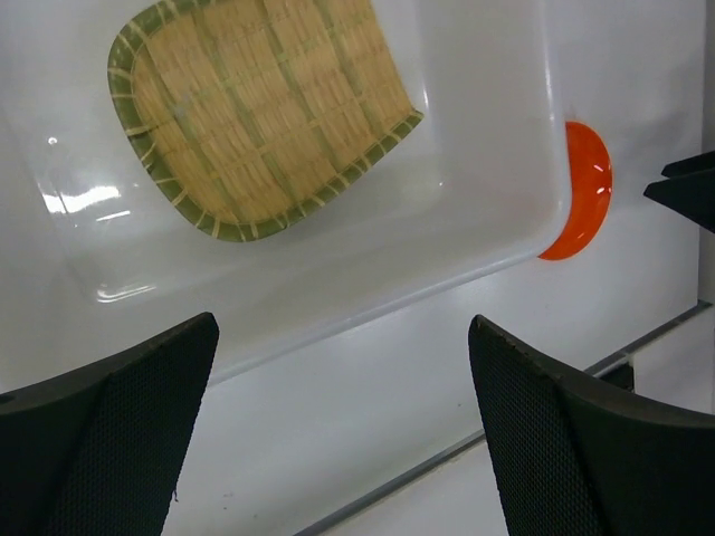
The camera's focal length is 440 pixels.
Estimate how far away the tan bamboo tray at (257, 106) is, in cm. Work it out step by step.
Real size ≈ 20.8 cm
Edges: (136, 154), (385, 40)
Size in pixels = √((385 - 136)² + (154 - 40)²) = 274 px
Depth = focal length × real size / size in pixels = 440 × 20.8 / 274 = 33.4 cm
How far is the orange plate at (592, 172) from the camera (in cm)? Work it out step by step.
Real size ≈ 14.0 cm
Edges: (570, 256), (594, 132)
Size in pixels = √((594 - 570)² + (256 - 132)²) = 126 px
Depth = focal length × real size / size in pixels = 440 × 14.0 / 126 = 48.9 cm
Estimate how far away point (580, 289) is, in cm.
54.8
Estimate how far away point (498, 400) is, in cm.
11.5
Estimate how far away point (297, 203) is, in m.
0.343
